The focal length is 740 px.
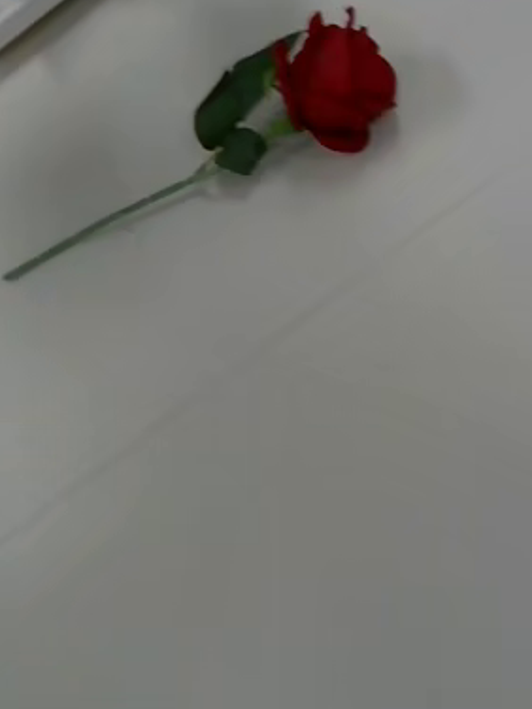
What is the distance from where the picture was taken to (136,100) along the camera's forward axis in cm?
56.7

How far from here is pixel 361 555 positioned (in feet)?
1.18

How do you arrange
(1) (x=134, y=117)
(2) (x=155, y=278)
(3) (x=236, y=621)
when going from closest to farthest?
(3) (x=236, y=621) → (2) (x=155, y=278) → (1) (x=134, y=117)

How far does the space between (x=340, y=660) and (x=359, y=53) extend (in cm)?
31.7

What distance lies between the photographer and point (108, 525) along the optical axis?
1.376 ft

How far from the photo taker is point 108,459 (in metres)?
0.44

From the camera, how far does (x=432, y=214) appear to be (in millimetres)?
416

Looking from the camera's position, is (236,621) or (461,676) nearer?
(461,676)

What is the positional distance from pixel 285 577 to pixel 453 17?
0.36m

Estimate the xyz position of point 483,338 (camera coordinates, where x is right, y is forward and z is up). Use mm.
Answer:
(107, 376, 9)

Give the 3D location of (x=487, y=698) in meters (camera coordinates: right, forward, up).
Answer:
(0.088, 0.317, -0.136)

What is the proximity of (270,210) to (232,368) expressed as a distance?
10.8 centimetres

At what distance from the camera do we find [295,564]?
369 millimetres

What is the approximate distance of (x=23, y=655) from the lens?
1.338 feet

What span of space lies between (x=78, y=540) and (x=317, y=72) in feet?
0.98

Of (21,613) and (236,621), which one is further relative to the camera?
(21,613)

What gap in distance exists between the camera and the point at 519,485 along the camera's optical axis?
0.34 meters

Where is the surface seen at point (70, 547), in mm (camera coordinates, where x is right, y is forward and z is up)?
(-110, 423, -107)

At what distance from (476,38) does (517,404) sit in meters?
0.24

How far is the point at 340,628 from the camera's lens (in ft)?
1.15

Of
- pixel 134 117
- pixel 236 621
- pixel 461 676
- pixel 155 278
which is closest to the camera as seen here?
pixel 461 676

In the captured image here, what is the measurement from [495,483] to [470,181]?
169 mm

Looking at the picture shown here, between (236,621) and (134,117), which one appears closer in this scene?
(236,621)
